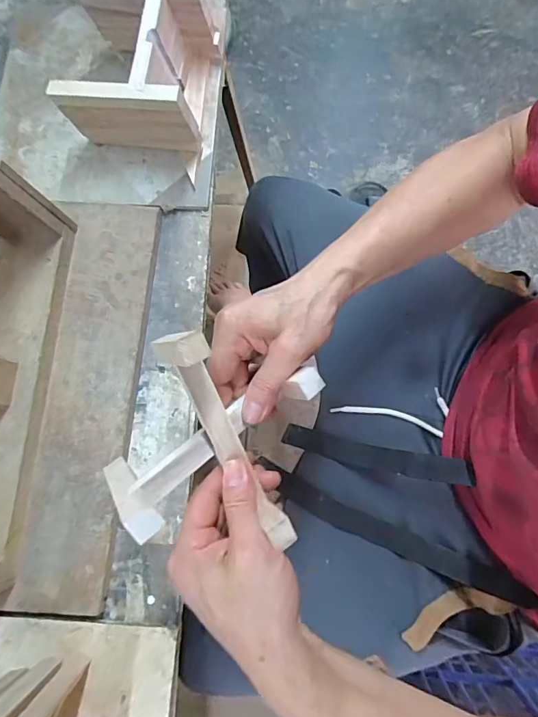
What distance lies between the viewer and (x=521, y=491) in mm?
309

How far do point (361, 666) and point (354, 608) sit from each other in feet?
0.53

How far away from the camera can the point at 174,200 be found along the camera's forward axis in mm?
548

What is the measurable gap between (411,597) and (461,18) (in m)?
1.55

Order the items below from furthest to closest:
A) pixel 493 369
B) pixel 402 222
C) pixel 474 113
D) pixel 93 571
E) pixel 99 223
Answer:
pixel 474 113
pixel 99 223
pixel 93 571
pixel 493 369
pixel 402 222

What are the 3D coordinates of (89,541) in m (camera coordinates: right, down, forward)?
(-0.187, 0.191, 0.479)

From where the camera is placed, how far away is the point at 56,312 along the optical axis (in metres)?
0.51

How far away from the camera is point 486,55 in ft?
3.96

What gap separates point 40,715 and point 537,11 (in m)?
1.81

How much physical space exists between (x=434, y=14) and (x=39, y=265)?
141.9 centimetres

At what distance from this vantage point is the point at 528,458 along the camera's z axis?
29.8 cm

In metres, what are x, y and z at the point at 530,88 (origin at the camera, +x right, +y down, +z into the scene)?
(0.774, -0.798, 1.199)

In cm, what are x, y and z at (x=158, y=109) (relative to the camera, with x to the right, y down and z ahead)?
(-12.2, -27.8, 48.0)

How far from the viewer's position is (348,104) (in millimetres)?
1248

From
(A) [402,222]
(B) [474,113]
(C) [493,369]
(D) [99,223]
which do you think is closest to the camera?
(A) [402,222]

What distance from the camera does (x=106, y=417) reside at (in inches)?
19.69

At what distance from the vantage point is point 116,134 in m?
0.54

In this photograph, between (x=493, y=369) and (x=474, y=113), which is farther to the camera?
(x=474, y=113)

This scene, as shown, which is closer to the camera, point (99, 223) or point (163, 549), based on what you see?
point (163, 549)

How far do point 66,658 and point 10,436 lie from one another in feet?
0.75

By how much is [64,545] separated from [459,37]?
158.1cm

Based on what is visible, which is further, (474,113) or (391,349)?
(474,113)

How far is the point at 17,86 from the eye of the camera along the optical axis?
0.58m
